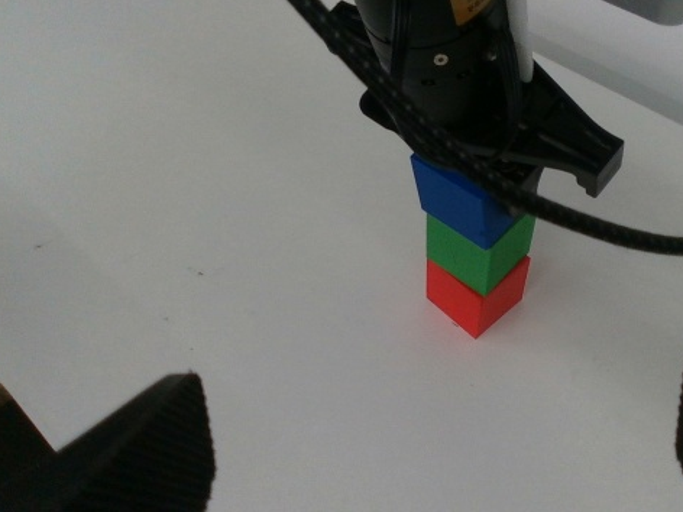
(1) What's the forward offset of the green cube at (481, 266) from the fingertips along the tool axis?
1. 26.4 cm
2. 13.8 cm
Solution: 1
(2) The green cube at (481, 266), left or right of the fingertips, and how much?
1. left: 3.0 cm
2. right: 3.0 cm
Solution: 2
